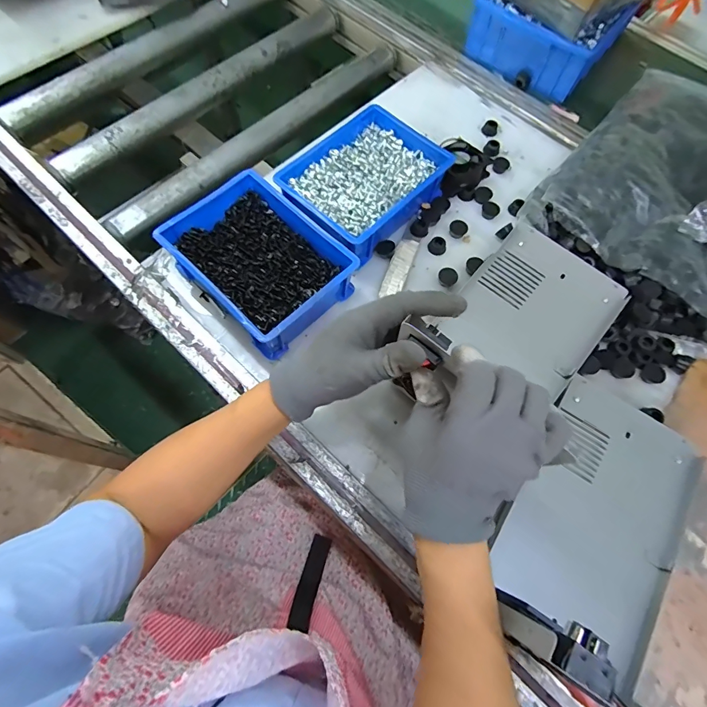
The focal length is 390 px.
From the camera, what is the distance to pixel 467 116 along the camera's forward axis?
2.079 feet

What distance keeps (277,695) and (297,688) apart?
2.5 cm

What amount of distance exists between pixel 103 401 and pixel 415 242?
1254mm

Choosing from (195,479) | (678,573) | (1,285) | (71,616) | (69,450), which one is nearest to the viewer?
(71,616)

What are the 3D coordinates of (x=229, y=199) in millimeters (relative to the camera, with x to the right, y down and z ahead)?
(-156, -194, 495)

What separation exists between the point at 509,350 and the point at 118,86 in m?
0.82

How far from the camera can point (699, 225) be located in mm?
473

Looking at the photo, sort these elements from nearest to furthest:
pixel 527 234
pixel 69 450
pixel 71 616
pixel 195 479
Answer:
pixel 71 616, pixel 195 479, pixel 527 234, pixel 69 450

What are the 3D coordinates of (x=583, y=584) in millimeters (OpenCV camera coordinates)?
(231, 232, 395)

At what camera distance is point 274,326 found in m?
0.42

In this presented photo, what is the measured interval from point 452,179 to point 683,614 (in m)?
0.55

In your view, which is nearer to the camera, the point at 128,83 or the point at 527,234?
the point at 527,234

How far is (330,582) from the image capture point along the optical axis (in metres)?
0.50

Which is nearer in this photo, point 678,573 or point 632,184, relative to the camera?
point 678,573

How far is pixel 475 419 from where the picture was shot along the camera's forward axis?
0.782 ft

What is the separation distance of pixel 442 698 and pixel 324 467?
0.21 meters

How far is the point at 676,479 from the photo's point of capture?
414 mm

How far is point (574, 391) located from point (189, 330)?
45.6 cm

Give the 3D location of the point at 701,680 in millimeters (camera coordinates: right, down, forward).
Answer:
(328, 308, 371)

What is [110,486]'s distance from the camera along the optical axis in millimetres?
343

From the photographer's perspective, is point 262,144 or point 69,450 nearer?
point 262,144

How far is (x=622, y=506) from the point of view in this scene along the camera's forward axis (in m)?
0.41

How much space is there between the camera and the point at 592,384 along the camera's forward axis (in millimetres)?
456
